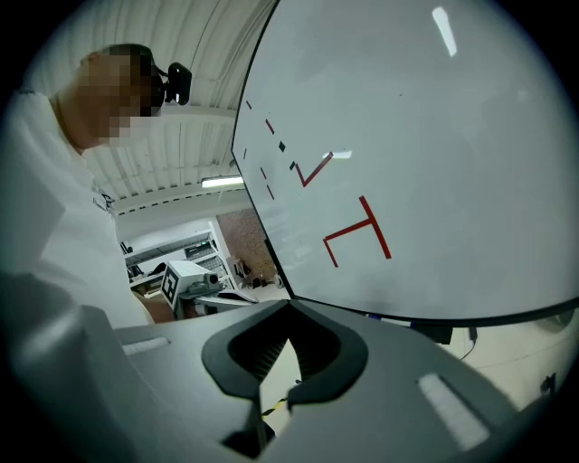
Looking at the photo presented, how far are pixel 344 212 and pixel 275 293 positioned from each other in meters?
3.158

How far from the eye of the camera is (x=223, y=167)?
219.6 cm

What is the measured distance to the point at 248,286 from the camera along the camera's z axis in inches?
181.04

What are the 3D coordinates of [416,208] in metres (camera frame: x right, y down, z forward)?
(0.181, -0.033, 0.154)

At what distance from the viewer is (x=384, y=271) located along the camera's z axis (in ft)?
0.742

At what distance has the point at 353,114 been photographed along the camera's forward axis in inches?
6.79

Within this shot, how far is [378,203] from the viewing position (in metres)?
0.202

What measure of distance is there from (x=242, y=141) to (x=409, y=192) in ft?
2.181

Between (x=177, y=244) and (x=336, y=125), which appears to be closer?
(x=336, y=125)

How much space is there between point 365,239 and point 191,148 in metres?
2.331

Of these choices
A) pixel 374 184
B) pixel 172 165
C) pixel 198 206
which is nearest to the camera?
pixel 374 184

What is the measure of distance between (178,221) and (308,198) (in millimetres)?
3027

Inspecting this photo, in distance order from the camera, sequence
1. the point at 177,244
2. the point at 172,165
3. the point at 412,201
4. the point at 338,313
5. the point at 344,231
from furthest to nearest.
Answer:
the point at 177,244
the point at 172,165
the point at 344,231
the point at 412,201
the point at 338,313

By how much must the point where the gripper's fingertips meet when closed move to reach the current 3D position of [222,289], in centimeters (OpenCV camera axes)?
(-12.8, 6.2, 13.3)

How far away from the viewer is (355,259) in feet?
0.915

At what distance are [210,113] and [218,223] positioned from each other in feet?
16.791

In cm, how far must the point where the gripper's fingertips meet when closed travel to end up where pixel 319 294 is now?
38.8

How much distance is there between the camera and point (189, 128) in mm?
1227

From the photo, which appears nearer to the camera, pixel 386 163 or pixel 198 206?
pixel 386 163

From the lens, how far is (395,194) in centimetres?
17.4

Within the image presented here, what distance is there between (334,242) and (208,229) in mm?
2235

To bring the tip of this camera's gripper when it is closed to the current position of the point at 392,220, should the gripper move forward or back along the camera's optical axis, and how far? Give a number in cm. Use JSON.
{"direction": "forward", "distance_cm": 8.5}

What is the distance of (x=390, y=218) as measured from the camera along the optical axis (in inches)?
7.58

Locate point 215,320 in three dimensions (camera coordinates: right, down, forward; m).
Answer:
(-0.042, 0.050, 0.063)

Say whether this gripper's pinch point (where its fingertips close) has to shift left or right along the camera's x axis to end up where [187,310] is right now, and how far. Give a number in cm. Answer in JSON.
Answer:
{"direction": "left", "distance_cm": 16.2}

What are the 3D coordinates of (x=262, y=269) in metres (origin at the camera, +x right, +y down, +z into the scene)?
(-0.903, 1.218, 4.252)

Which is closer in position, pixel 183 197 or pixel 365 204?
pixel 365 204
